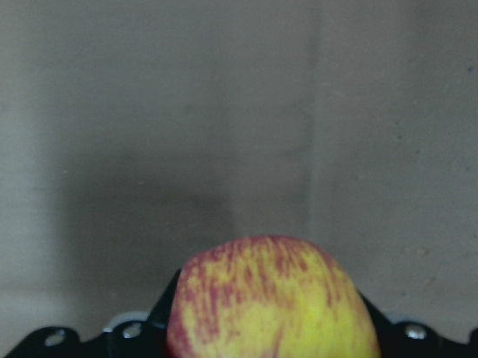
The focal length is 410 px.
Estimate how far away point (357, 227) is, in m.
0.18
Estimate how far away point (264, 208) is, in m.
0.18
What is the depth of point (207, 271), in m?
0.12
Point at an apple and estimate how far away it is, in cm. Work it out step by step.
Position in the image: (263, 302)
Opposite edges: (173, 301), (362, 301)
Span in the image = 362 - 173 = 189 px
Actual span ≈ 5.4 cm
Distance from the camera = focal length · actual span / span in the image = 410 · 5.4 / 189 = 11.7 cm
